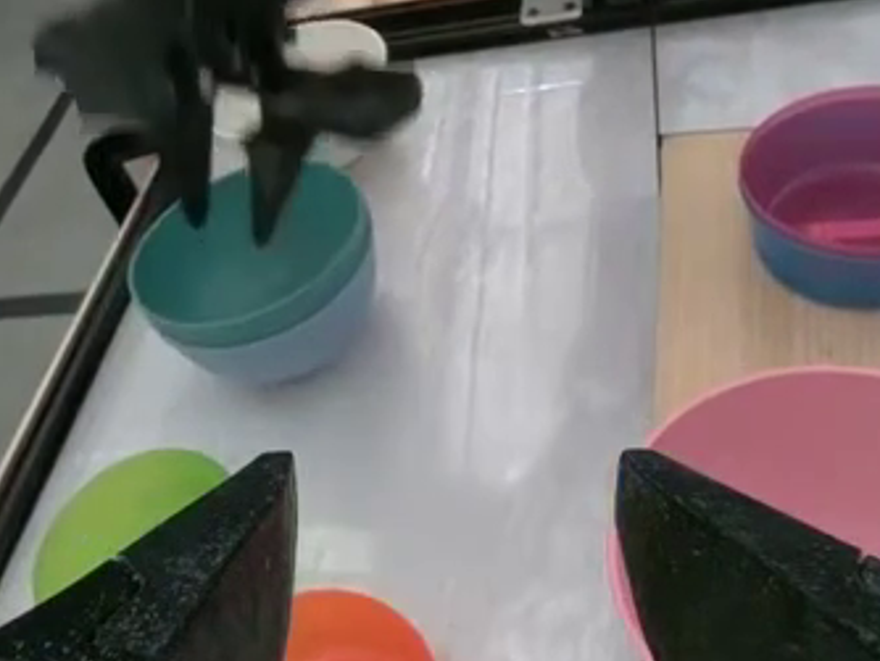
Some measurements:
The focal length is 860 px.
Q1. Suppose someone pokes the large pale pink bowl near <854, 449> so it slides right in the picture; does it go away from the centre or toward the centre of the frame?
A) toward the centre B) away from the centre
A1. B

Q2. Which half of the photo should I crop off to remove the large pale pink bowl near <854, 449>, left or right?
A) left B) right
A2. B

